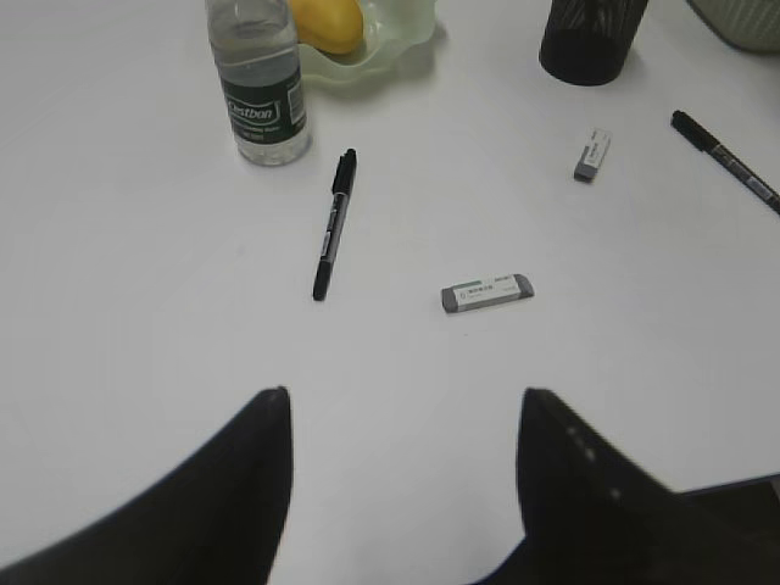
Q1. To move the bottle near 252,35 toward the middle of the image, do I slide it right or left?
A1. Right

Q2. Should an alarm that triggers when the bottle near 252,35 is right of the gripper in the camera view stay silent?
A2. Yes

